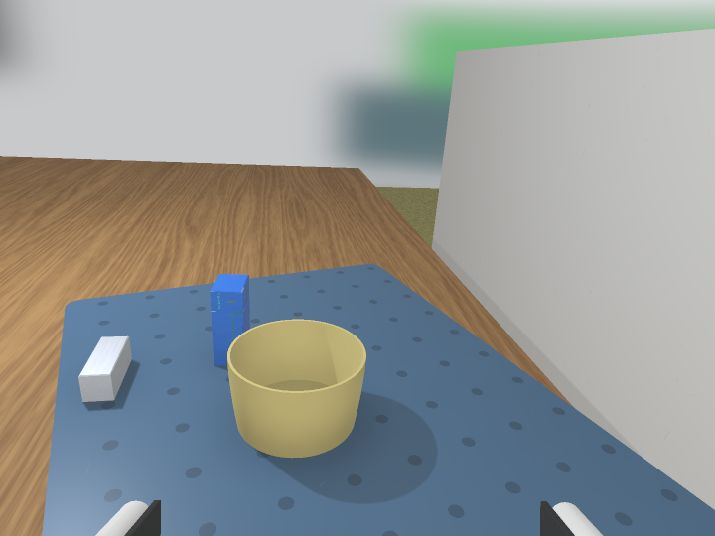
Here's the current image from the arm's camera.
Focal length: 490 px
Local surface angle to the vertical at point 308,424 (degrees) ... 5
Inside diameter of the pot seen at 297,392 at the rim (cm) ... 10
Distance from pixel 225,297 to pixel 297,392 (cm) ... 14
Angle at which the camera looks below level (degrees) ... 22
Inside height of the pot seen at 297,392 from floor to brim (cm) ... 6
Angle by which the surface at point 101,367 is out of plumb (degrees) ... 90
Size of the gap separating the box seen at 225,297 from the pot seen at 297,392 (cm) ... 3
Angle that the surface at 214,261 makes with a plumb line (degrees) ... 90
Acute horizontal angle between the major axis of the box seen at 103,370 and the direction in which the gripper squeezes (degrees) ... 80
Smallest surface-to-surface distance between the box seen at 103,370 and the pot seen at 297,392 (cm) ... 10
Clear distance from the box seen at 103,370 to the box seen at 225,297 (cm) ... 8
